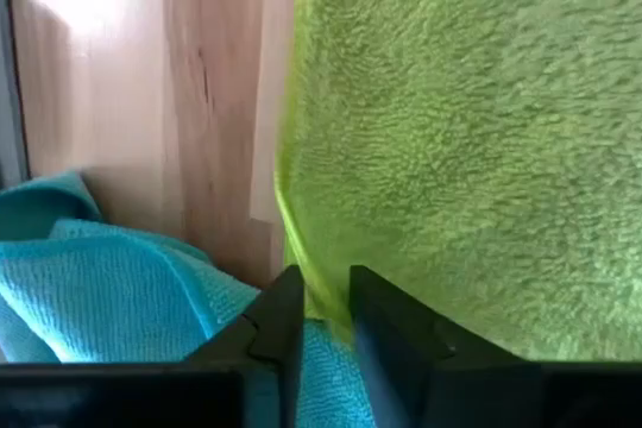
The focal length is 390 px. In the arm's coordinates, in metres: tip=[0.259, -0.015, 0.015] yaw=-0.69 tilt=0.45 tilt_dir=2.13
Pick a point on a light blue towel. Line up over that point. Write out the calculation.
Light blue towel: at (99, 293)
Going straight down, the gripper lands at: (354, 262)
Error right in the image ≈ -0.072 m
Error up in the image ≈ -0.009 m
Image right, in the arm's axes = (cos(yaw), sin(yaw)) = (cos(-0.69), sin(-0.69)) = (0.771, -0.637)
Image up, in the arm's axes = (-sin(yaw), cos(yaw)) = (0.637, 0.771)
Move = error right × image right + error up × image up = -0.072 × (0.771, -0.637) + (-0.009) × (0.637, 0.771) = (-0.061, 0.039) m
Goal = tip + move = (0.259, -0.015) + (-0.061, 0.039) = (0.198, 0.024) m
Distance to move = √((-0.061)² + 0.039²) = 0.072 m
Already lined up (within 0.02 m)? 0.072 ≥ 0.02, so no
